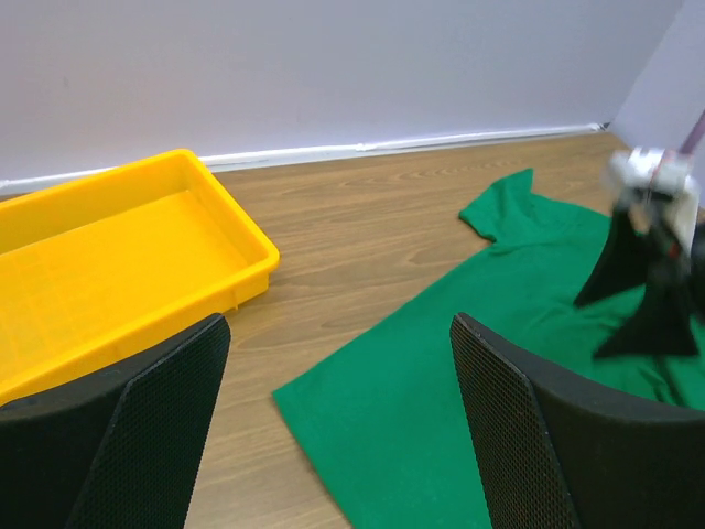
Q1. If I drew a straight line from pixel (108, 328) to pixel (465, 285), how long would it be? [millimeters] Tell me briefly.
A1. The real-world distance between pixel (108, 328) and pixel (465, 285) is approximately 421 mm.

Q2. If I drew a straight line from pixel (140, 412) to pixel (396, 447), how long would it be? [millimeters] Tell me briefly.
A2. The real-world distance between pixel (140, 412) and pixel (396, 447) is approximately 360 mm.

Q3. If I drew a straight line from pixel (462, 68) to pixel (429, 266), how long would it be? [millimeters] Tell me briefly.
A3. The real-world distance between pixel (462, 68) and pixel (429, 266) is approximately 364 mm.

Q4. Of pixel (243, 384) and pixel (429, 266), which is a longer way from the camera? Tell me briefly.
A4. Comparing pixel (429, 266) and pixel (243, 384), the more distant object is pixel (429, 266).

